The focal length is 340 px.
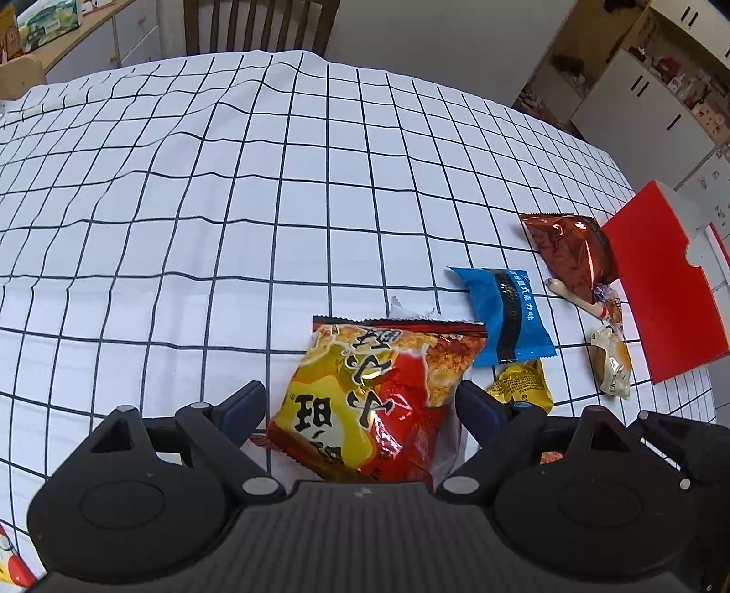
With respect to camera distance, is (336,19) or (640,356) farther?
(336,19)

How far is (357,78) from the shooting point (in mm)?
354

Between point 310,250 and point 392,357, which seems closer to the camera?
point 392,357

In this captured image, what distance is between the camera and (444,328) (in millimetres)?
148

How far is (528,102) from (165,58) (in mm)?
2517

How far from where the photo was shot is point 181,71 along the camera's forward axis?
296 mm

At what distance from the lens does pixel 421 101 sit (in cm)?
36.2

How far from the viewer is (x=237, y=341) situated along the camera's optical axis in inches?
7.57

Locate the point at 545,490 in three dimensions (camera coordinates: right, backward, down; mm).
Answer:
(36, -52, 36)

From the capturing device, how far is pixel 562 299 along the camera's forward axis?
276 mm

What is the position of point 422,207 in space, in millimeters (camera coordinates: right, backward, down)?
(51, -276, -81)

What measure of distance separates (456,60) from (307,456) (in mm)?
1237

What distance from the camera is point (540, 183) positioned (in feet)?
1.150

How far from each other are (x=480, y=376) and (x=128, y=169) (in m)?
0.323

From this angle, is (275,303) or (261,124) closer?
(275,303)

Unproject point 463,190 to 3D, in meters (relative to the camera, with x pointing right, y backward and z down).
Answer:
(0.097, -0.302, -0.108)

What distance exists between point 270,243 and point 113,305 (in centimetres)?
11.7

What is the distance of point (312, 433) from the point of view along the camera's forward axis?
12.8 centimetres

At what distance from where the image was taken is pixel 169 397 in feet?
0.546

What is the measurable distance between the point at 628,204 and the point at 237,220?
41.2 centimetres

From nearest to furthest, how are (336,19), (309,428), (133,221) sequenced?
(309,428)
(133,221)
(336,19)

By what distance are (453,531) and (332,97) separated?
0.383 metres

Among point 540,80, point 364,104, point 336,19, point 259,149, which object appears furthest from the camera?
point 540,80
